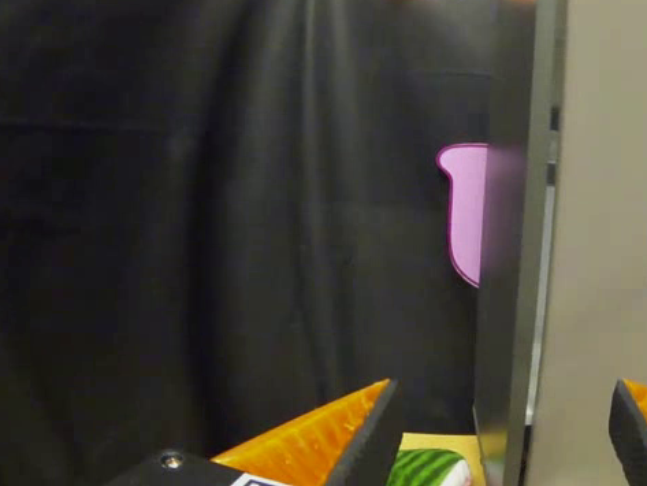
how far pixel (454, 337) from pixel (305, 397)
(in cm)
about 32.3 centimeters
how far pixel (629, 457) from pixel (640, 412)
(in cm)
about 1.7 centimeters
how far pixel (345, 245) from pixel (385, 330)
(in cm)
about 19.6 centimeters
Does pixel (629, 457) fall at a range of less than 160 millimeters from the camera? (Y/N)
Y
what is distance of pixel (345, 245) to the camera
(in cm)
about 79.7 centimeters
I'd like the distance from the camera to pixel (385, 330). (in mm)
about 816 millimeters
